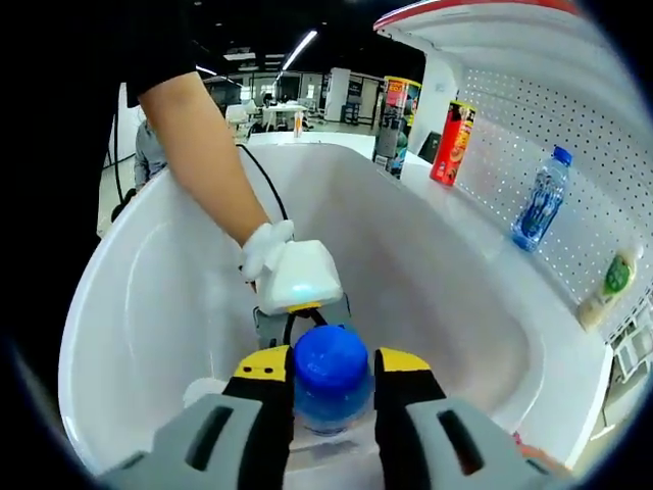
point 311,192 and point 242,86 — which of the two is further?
point 242,86

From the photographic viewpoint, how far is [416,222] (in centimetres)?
19.9

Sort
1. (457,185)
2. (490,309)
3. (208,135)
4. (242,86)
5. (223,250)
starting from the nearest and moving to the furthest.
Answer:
1. (490,309)
2. (208,135)
3. (223,250)
4. (457,185)
5. (242,86)

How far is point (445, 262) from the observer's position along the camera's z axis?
16.6 centimetres

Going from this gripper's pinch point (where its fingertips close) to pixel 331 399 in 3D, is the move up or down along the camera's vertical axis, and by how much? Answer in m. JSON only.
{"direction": "down", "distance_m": 0.021}

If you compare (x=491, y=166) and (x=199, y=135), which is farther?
(x=491, y=166)

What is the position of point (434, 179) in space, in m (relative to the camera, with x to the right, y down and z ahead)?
(0.242, -0.165, 0.475)

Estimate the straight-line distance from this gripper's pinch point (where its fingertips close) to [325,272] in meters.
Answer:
0.055

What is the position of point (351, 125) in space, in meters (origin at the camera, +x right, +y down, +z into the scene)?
(0.475, -3.702, 5.855)

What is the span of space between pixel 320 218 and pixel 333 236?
0.046 meters

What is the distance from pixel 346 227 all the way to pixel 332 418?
26.6 centimetres

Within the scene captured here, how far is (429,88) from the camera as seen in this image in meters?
2.400

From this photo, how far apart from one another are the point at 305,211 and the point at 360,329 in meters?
0.229

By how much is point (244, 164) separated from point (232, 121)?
5.699 meters

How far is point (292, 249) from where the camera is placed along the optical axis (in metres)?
0.163

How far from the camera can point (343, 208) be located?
13.05 inches

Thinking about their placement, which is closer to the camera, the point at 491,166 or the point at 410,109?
the point at 410,109

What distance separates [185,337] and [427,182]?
54.8 cm

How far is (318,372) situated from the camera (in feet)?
0.284

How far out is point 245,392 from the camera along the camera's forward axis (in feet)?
0.201

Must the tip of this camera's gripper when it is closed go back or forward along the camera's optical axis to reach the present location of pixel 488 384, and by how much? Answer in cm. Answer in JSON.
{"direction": "back", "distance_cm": 4.1}

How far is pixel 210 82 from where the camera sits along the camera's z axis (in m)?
4.249

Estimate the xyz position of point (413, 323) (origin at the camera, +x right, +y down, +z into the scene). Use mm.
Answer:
(78, 78, 197)

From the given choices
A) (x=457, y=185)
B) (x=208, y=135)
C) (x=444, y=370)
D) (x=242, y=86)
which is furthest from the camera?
(x=242, y=86)

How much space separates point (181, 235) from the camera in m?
0.261

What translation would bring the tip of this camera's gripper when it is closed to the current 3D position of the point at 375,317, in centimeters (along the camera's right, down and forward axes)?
(4.0, 3.8, 13.6)

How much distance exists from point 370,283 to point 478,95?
0.569m
